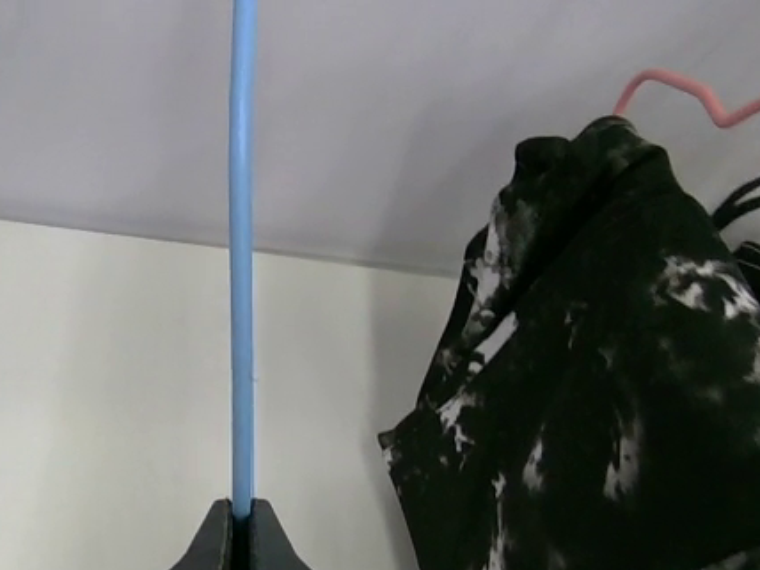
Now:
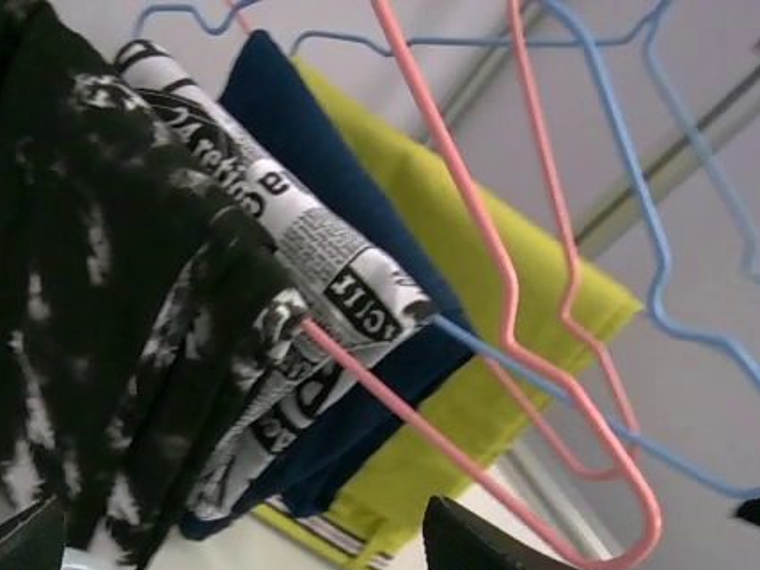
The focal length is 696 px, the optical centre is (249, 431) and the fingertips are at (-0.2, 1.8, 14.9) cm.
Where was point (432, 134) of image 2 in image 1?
out of view
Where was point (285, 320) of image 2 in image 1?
out of view
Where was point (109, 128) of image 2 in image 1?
[689, 338]
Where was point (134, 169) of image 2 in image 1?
[706, 402]
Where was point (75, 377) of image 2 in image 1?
[548, 568]
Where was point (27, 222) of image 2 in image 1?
[551, 386]
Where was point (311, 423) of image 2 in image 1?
out of view
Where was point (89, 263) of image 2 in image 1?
[608, 470]
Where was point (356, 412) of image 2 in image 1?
out of view
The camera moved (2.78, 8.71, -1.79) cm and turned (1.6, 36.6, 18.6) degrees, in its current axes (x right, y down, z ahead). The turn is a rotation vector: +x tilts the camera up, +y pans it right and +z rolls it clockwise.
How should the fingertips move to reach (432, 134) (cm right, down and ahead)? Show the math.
Same point in image 1: out of view, so can't triangulate
Estimated depth ≈ 21.4 cm
Right of the camera = (x - centre x) · depth / focal length = (432 - 249) · 21.4 / 696 = 5.6 cm
Down from the camera = (y - centre y) · depth / focal length = (134 - 431) · 21.4 / 696 = -9.1 cm
From the fingertips = (right, down, depth) - fingertips = (5.6, -9.1, 21.4) - (-0.2, 1.8, 14.9) = (5.8, -10.9, 6.5) cm
Would the fingertips close on that exact spot? no
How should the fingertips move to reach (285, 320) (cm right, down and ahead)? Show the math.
Same point in image 1: out of view, so can't triangulate
Estimated depth ≈ 26.8 cm
Right of the camera = (x - centre x) · depth / focal length = (285 - 249) · 26.8 / 696 = 1.4 cm
Down from the camera = (y - centre y) · depth / focal length = (320 - 431) · 26.8 / 696 = -4.3 cm
From the fingertips = (right, down, depth) - fingertips = (1.4, -4.3, 26.8) - (-0.2, 1.8, 14.9) = (1.6, -6.1, 11.9) cm
Would the fingertips close on that exact spot? no
